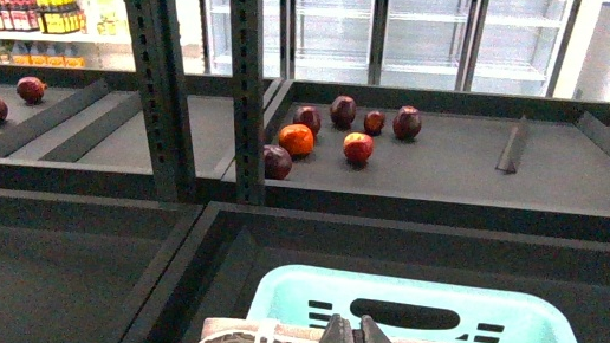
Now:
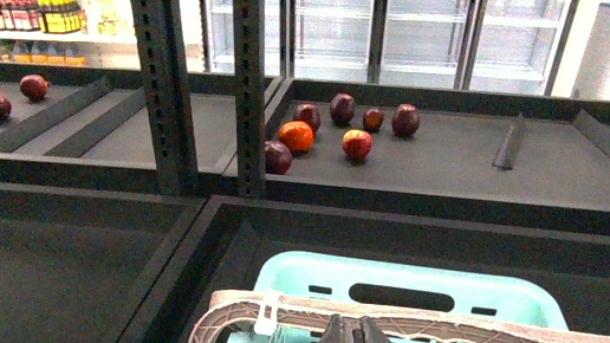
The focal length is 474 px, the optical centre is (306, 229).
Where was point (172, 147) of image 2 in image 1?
[168, 152]
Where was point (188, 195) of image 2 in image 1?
[186, 201]
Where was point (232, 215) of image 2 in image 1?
[230, 223]
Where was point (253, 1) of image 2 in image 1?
[251, 4]
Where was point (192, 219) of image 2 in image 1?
[189, 226]
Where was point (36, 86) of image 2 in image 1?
[32, 89]
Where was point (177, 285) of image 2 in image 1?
[174, 296]
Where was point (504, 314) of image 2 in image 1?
[511, 331]
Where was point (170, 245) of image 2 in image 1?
[167, 254]
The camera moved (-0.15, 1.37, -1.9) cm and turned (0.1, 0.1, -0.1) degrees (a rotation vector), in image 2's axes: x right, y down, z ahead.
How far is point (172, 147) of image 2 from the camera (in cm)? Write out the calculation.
Match in image 1: (168, 152)
Lens distortion: small
With the camera's turn undone = (168, 152) rotated by (-0.1, -0.1, 0.1) degrees = (167, 153)
Disparity in y = 153 − 147 = 6 px, too small to triangulate
Estimated depth ≈ 83.4 cm
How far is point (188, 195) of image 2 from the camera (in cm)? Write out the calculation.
Match in image 1: (186, 201)
Lens distortion: small
With the camera's turn undone = (186, 201) rotated by (-0.1, -0.1, 0.1) degrees = (185, 202)
Disparity in y = 202 − 195 = 7 px, too small to triangulate
Estimated depth ≈ 91.1 cm
